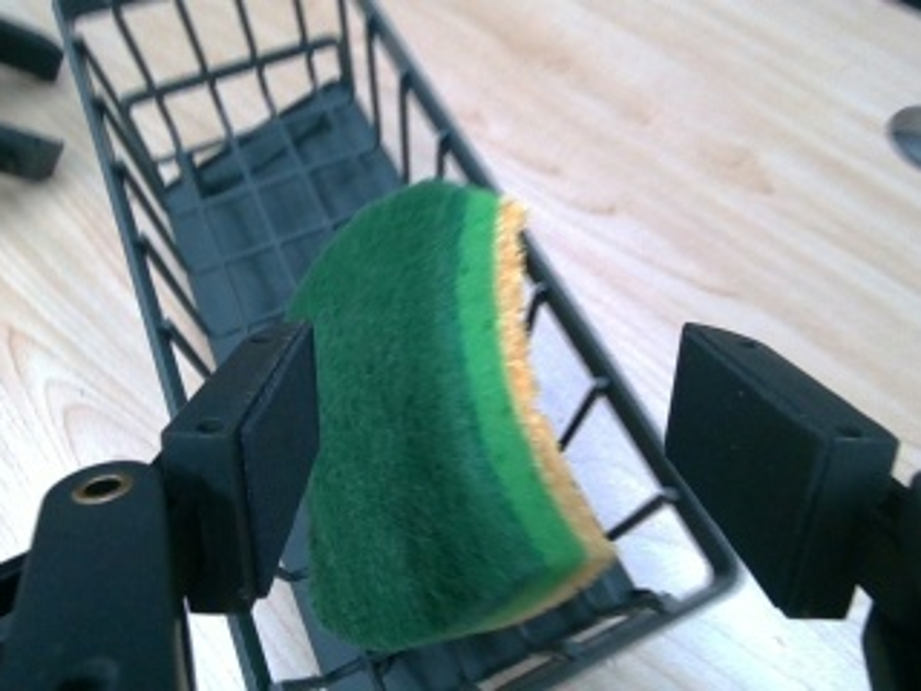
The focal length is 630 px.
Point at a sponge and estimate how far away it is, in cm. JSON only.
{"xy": [459, 539], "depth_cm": 11.6}
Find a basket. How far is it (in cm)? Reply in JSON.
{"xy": [246, 136], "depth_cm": 25.9}
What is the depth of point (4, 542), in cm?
21.6
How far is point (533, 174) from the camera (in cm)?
29.4
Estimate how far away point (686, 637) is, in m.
0.204
